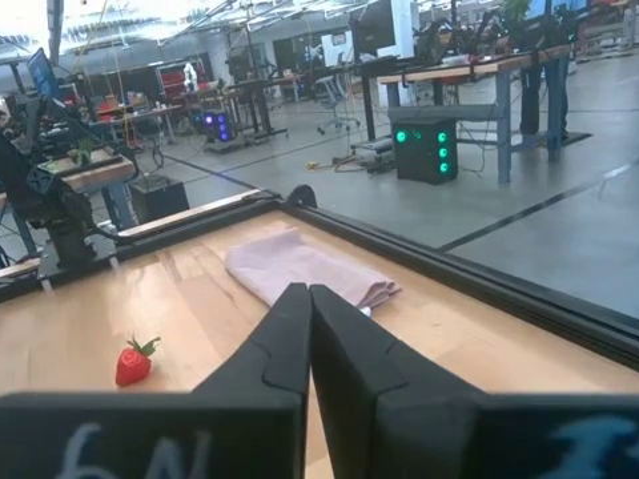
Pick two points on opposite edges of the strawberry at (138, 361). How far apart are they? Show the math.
Real span ≈ 3.0 cm
Edge pixels: (120, 356), (151, 365)
Span in the image = √((151 − 120)² + (365 − 356)²) = 32 px
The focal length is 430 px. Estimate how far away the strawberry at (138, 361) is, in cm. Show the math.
Distance from the camera = focal length × real span ÷ span in the image = 430 × 3.0 ÷ 32 = 40.3 cm
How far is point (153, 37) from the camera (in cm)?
461.1
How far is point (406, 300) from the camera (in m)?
0.446
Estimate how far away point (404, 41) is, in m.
3.710
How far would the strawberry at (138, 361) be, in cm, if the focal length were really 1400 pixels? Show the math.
Distance from the camera = focal length × real span ÷ span in the image = 1400 × 3.0 ÷ 32 = 131.2 cm
